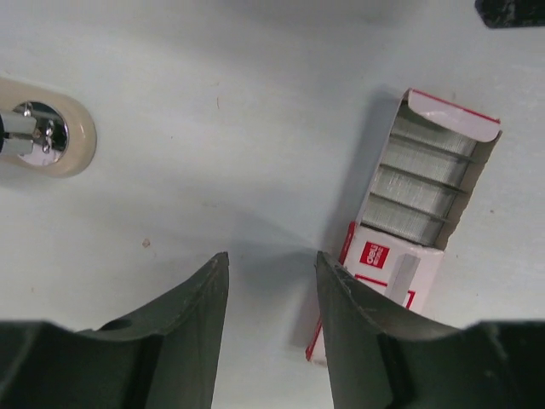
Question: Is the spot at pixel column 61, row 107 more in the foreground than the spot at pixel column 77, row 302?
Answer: Yes.

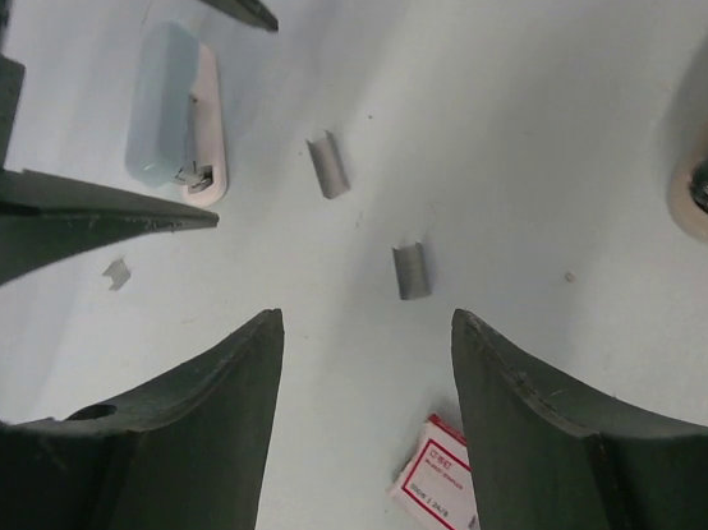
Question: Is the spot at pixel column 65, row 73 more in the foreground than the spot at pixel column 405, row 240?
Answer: No.

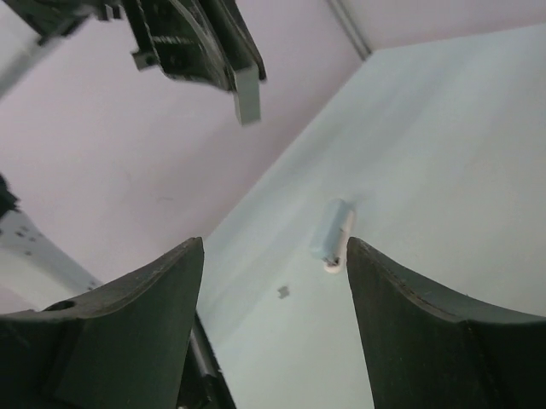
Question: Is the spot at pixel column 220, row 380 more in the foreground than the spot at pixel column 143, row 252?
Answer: Yes.

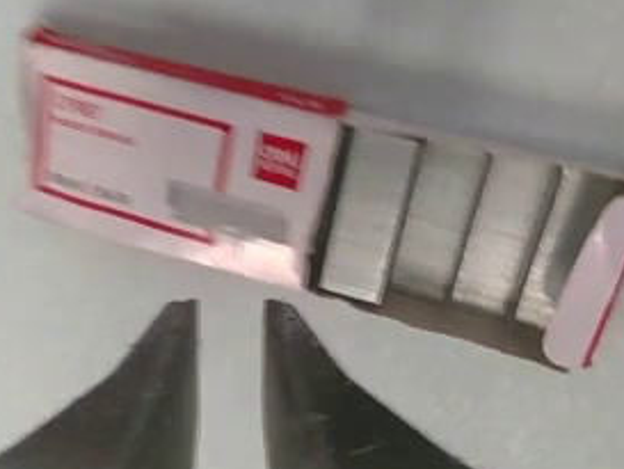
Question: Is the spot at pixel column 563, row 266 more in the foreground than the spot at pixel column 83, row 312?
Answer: Yes.

